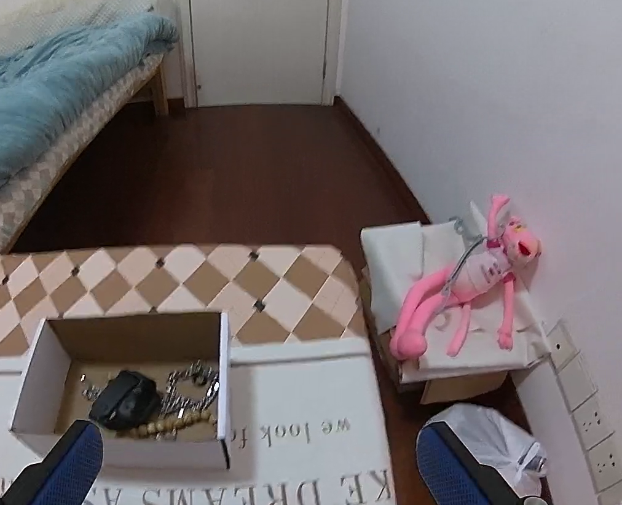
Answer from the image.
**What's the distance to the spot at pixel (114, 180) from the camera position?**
1487 mm

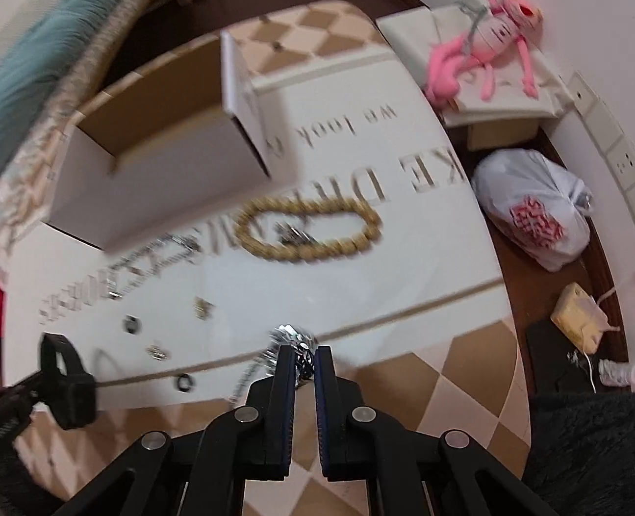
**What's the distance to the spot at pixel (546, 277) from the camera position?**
560 mm

